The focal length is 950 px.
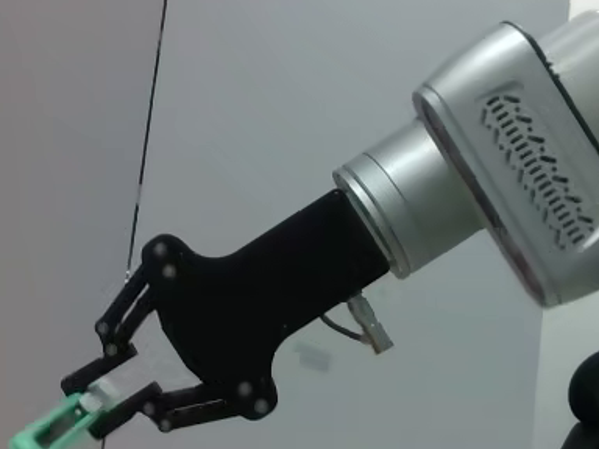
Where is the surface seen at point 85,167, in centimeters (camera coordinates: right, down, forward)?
(-19.3, -5.1, 85.8)

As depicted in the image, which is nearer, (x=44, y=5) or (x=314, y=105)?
(x=44, y=5)

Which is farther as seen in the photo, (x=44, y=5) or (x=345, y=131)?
(x=345, y=131)

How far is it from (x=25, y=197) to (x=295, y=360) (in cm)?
30.0

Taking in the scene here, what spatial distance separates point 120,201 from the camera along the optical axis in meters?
0.928

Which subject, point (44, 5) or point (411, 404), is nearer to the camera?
point (44, 5)

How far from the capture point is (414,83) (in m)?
0.953

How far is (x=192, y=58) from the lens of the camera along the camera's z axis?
98.5 cm

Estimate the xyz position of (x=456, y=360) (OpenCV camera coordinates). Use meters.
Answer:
(0.148, 0.129, 0.891)

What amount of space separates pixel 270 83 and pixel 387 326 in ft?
0.898

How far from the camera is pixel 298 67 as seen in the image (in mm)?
971

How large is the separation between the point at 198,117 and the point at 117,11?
130 millimetres

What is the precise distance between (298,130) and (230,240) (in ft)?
0.429

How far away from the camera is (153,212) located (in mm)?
953

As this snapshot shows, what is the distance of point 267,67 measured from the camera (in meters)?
0.975

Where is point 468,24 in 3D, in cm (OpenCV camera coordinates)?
(16.7, -19.8, 96.1)

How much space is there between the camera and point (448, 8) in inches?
38.02

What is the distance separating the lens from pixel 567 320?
254.9 centimetres

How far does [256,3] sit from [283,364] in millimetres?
371

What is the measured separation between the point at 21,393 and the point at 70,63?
0.285m

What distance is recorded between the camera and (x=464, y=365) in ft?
2.918
